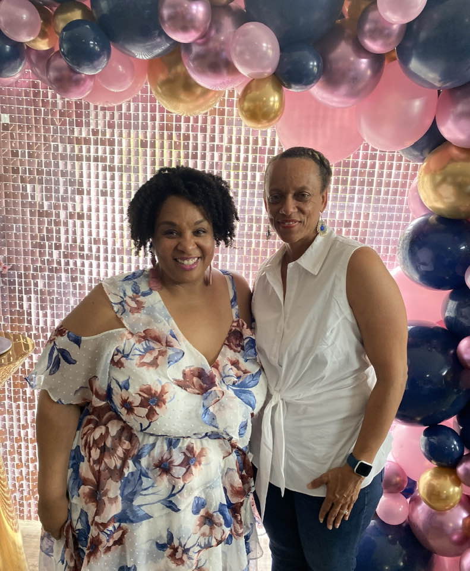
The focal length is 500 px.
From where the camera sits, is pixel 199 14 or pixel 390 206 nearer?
pixel 199 14

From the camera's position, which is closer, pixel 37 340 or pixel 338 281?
pixel 338 281

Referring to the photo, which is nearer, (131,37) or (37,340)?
(131,37)

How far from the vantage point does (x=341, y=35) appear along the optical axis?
1.27 meters

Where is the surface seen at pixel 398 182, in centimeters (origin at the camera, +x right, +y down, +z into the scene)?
(67, -42, 205)

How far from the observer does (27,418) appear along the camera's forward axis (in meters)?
2.42

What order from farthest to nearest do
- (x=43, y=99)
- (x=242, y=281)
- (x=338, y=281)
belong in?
(x=43, y=99), (x=242, y=281), (x=338, y=281)

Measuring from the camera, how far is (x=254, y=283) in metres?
1.44

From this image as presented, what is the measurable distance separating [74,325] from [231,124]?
1.17 m

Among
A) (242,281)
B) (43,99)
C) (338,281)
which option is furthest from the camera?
(43,99)

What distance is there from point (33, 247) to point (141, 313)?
3.76 ft

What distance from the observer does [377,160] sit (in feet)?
6.69

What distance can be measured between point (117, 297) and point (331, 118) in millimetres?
835

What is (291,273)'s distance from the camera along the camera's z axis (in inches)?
50.9

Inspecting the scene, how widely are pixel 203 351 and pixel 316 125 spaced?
766 millimetres

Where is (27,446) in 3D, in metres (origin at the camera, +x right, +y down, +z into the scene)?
(-1.01, 0.78, 2.45)

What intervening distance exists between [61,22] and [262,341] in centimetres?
99

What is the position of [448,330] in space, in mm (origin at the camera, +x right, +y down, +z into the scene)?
(646, 135, 1514)

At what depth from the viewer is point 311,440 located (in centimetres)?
127

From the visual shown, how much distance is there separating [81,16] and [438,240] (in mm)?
1137

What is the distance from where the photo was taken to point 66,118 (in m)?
2.04

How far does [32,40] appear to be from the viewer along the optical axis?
1.35 meters

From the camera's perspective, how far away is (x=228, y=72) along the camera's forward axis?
1.31 m
